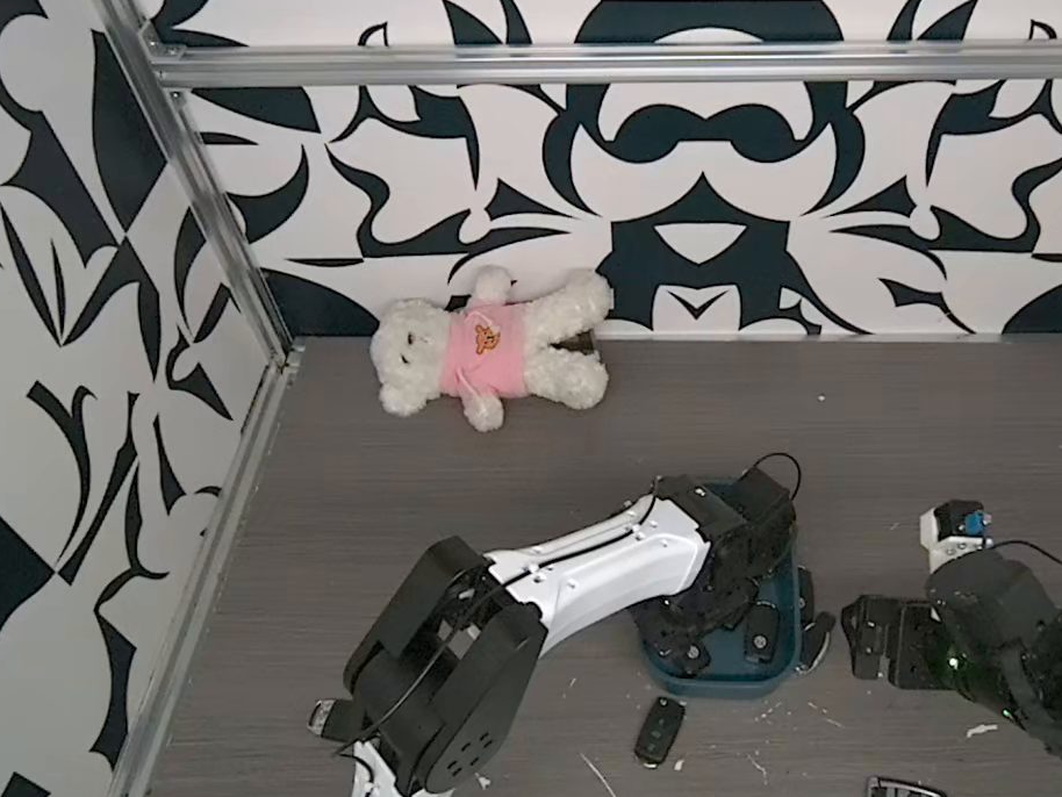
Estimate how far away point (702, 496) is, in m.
0.69
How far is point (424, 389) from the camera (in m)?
1.12
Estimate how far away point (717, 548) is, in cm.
65.8
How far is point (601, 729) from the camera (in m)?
0.89
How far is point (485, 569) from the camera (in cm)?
53.5
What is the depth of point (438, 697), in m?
0.52
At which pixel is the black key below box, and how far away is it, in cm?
(660, 725), 87.3 cm
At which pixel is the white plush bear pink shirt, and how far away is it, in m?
(485, 352), 1.103 m
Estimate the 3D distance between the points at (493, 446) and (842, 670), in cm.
49.5
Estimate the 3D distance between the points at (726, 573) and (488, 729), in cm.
23.5
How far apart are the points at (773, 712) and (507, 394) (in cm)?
50.1
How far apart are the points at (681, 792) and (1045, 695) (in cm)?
41.3
